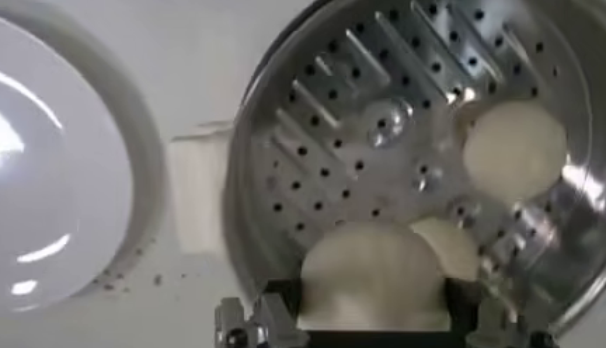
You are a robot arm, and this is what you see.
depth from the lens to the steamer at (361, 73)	331 mm
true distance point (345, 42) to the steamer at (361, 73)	25 mm
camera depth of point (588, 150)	351 mm
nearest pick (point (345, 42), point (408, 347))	Point (408, 347)
